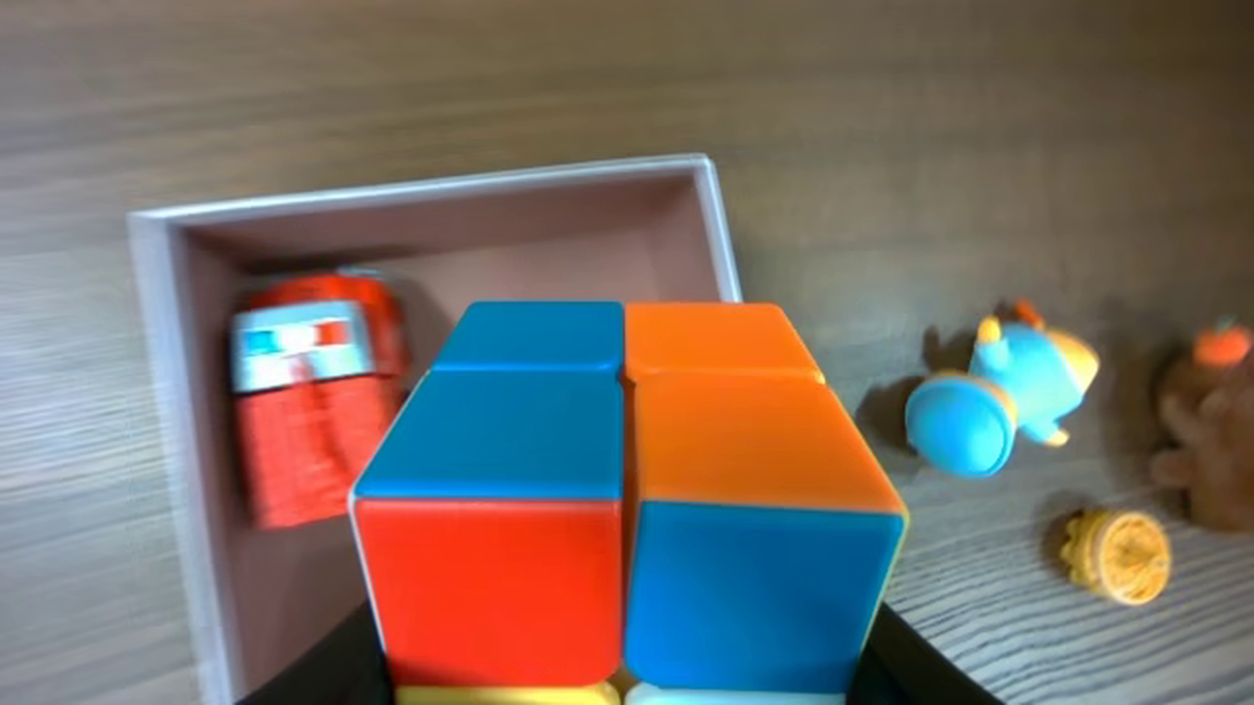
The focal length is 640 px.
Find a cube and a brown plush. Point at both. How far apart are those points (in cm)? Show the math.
Cube: pixel (772, 510), depth ≈ 5.6 cm
Brown plush: pixel (1207, 390), depth ≈ 36.8 cm
Gap in the image plane ≈ 32.6 cm
Depth gap = 36.8 − 5.6 = 31.2 cm
Distance = √(gap in the image plane² + depth gap²) = √(32.6² + 31.2²) = 45.1 cm
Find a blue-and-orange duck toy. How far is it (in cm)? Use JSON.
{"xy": [1021, 388], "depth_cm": 33.5}
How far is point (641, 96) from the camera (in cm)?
33.8
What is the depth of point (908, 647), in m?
0.064
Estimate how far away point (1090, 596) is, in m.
0.373
